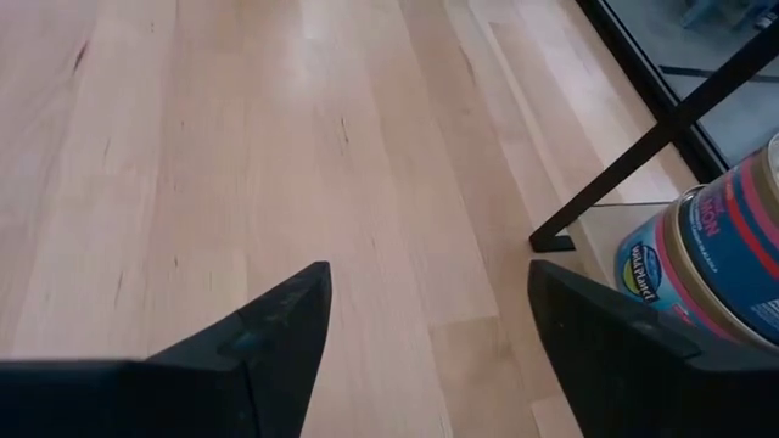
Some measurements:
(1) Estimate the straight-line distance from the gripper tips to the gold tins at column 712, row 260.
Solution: 5.3 inches.
